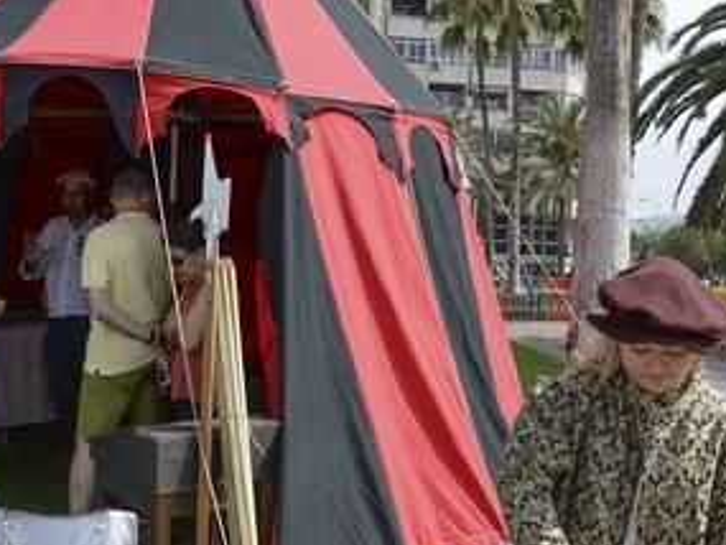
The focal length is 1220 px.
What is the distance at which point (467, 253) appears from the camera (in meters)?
6.77

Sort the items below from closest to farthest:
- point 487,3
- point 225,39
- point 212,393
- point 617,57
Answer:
point 212,393 < point 225,39 < point 617,57 < point 487,3

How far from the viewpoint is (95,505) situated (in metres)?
5.83

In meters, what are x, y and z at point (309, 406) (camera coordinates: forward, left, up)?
(5.21, 0.23, -0.57)

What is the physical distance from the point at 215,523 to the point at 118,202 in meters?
1.56

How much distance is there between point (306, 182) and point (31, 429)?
185 inches

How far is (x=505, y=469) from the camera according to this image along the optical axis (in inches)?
103

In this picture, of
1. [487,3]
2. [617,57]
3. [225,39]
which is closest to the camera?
[225,39]

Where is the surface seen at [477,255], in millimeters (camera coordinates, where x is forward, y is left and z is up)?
(6930, -651, 91)

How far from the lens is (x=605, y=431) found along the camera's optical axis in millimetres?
2532

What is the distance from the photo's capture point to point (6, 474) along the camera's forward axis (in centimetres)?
786

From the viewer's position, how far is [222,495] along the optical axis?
4875 mm

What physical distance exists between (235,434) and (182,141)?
4.04m

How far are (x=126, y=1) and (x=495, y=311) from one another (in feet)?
8.70

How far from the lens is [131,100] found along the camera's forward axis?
5227 mm

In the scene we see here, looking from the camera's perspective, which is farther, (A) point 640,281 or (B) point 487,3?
(B) point 487,3

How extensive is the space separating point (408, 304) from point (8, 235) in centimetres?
452

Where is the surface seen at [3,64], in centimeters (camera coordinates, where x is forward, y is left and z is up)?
(538, 152, 87)

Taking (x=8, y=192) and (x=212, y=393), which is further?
(x=8, y=192)

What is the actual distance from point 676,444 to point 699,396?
0.12 metres

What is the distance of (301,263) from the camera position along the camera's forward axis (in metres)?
5.41

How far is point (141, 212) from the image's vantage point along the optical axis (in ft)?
18.9

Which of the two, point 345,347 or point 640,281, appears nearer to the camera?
point 640,281
